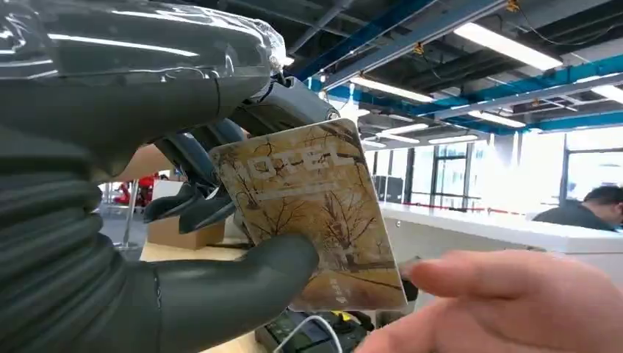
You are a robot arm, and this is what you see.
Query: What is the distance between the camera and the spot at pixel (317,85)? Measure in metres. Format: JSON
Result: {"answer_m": 4.685}
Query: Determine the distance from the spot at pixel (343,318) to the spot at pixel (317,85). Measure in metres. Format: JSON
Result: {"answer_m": 4.470}
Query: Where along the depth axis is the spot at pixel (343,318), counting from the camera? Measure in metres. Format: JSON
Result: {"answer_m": 0.513}
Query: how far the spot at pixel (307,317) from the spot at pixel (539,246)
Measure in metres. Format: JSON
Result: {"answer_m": 0.362}
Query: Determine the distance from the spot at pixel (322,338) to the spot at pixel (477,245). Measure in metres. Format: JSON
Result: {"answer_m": 0.309}
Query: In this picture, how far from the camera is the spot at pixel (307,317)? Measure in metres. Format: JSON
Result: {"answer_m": 0.525}
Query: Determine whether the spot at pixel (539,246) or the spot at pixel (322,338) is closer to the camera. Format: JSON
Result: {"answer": "spot at pixel (539,246)"}
